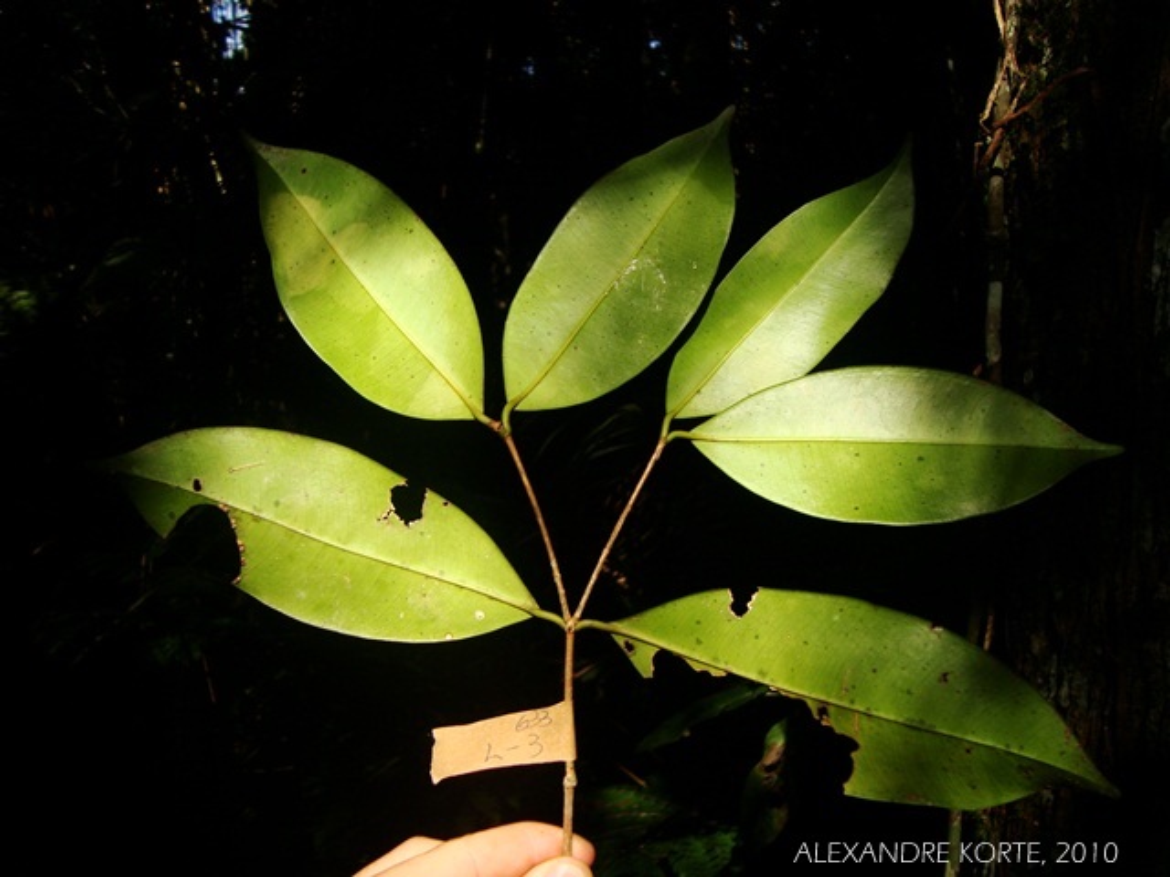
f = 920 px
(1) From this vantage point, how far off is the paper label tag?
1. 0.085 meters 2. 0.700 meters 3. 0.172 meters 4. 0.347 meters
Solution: 3
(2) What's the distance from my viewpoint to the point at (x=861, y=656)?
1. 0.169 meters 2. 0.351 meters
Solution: 1
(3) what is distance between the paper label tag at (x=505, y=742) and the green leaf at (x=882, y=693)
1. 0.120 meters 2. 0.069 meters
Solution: 2
